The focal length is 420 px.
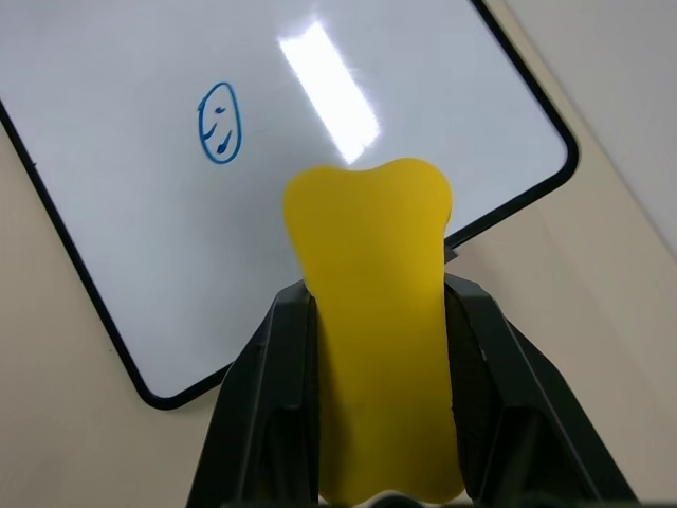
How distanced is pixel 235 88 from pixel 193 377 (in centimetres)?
12.1

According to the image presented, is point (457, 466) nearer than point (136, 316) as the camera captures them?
Yes

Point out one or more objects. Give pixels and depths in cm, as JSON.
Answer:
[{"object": "eraser", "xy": [374, 319], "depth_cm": 8.2}, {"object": "drawing", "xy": [219, 124], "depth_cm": 17.1}]

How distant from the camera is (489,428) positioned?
6.4cm

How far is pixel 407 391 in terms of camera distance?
80 mm

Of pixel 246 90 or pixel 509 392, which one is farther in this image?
pixel 246 90

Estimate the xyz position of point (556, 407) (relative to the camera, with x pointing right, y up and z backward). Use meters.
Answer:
(0.033, -0.023, -0.060)

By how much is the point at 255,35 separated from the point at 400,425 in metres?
0.158

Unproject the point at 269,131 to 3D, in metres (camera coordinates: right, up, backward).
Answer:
(-0.026, 0.049, -0.168)

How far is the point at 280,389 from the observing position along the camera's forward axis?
6.2 cm

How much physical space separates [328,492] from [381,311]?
0.036 metres

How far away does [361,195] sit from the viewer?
0.090 meters

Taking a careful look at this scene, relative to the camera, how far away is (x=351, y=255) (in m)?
0.085

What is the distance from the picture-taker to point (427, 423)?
3.11 inches

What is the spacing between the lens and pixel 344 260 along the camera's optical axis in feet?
0.280

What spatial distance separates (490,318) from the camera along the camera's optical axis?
0.074 metres
